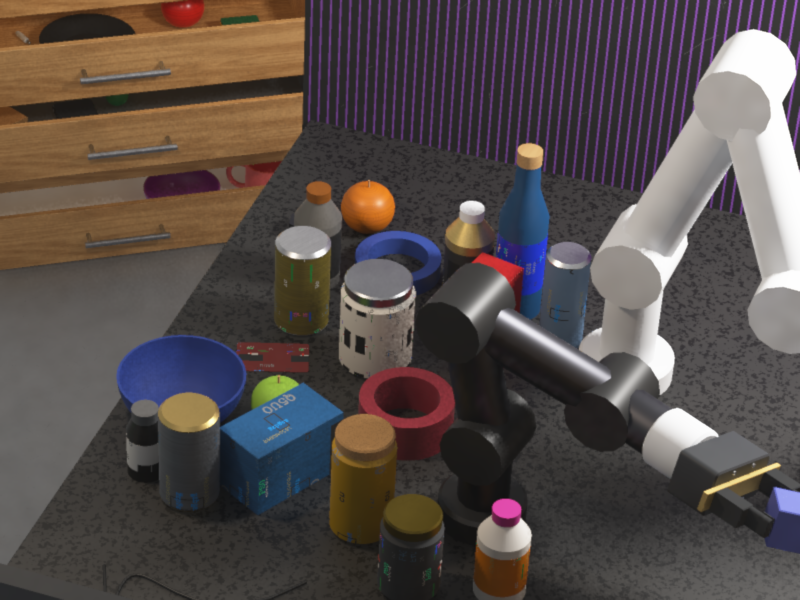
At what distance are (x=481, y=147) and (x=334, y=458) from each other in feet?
2.553

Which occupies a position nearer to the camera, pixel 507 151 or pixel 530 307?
pixel 530 307

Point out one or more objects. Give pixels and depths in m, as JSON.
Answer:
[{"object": "bottle", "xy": [502, 554], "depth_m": 2.520}, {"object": "can", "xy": [302, 280], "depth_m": 2.866}]

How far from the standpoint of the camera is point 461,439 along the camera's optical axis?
8.425 ft

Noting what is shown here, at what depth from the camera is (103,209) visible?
163.55 inches

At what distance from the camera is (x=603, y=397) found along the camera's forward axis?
2530mm

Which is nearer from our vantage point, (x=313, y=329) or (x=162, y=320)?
(x=313, y=329)

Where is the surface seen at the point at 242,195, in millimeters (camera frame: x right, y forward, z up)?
(-274, 4215, 182)

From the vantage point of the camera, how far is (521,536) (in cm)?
252.3

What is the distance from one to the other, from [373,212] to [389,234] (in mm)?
34

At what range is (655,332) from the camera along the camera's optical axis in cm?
283.0

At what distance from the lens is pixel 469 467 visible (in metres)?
2.584

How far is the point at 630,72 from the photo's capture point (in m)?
3.099

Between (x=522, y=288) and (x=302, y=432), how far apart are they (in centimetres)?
41.2

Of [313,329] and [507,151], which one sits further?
[507,151]

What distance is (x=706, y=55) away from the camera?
304.9cm

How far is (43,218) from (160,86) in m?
0.326

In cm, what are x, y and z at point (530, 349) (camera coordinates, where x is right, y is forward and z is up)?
(13.6, 252.1, -5.2)
